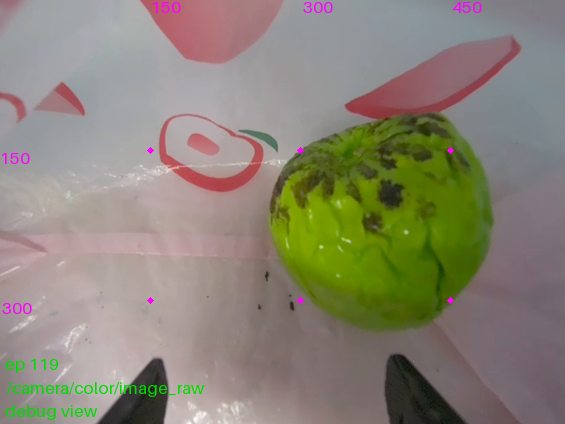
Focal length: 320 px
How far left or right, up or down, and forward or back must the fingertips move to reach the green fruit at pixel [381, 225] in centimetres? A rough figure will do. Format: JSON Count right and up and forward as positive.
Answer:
{"right_cm": 3, "up_cm": 3, "forward_cm": 2}
